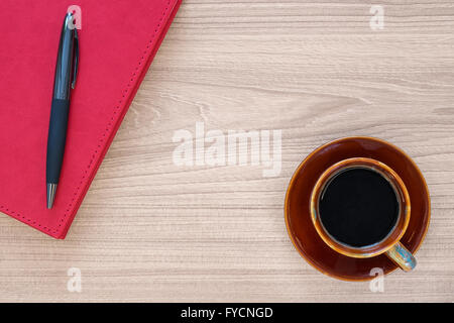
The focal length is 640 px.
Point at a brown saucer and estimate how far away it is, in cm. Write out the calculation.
Position in the image: (308, 229)
Endpoints: (296, 247), (413, 162)
Span in the image = sqrt((413 - 296)**2 + (247 - 162)**2) = 145 px
Real span ~ 10.6 cm
Distance from the camera = focal length * real span / span in the image = 640 * 10.6 / 145 = 46.8 cm
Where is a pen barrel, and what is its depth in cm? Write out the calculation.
Position in the image: (57, 138)
Endpoints: (52, 183), (61, 100)
Span in the image = sqrt((61 - 52)**2 + (183 - 100)**2) = 83 px
Real span ~ 6.1 cm
Distance from the camera = focal length * real span / span in the image = 640 * 6.1 / 83 = 47.0 cm
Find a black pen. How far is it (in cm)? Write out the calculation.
Position in the image: (62, 104)
Endpoints: (47, 207), (72, 15)
Span in the image = sqrt((72 - 47)**2 + (207 - 15)**2) = 194 px
Real span ~ 14.2 cm
Distance from the camera = focal length * real span / span in the image = 640 * 14.2 / 194 = 46.8 cm
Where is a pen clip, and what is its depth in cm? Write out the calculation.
Position in the image: (75, 58)
Endpoints: (73, 88), (77, 29)
Span in the image = sqrt((77 - 73)**2 + (88 - 29)**2) = 59 px
Real span ~ 4.3 cm
Distance from the camera = focal length * real span / span in the image = 640 * 4.3 / 59 = 46.6 cm
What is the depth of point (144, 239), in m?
0.496
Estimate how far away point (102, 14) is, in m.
0.471
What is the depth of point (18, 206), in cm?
48.0
